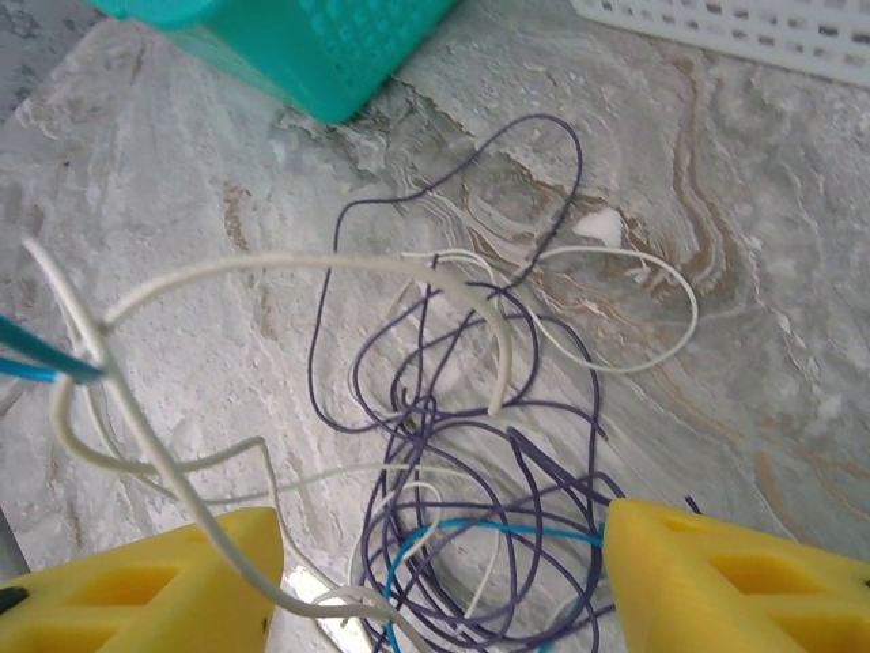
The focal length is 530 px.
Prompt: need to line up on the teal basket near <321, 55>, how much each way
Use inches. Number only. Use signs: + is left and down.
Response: (2.2, -3.2)

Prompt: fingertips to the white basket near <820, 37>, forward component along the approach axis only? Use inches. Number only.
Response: 5.8

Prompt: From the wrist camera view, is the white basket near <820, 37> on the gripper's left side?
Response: nope

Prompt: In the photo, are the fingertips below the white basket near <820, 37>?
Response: yep

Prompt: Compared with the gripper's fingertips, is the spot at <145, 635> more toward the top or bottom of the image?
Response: bottom

